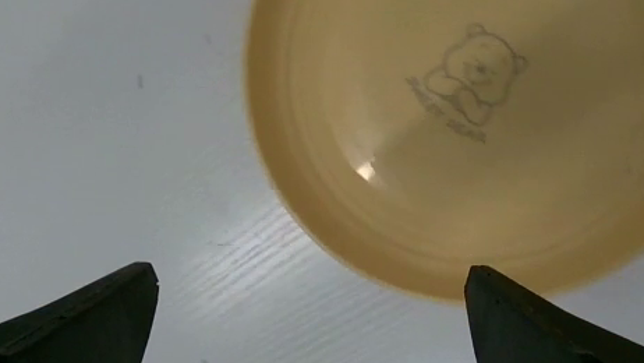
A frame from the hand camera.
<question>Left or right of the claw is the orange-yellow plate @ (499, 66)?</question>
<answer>right</answer>
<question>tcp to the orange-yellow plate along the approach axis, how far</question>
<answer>about 0.12 m</answer>
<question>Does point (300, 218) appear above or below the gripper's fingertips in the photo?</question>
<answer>above</answer>
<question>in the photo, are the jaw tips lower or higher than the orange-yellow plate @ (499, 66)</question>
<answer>lower</answer>
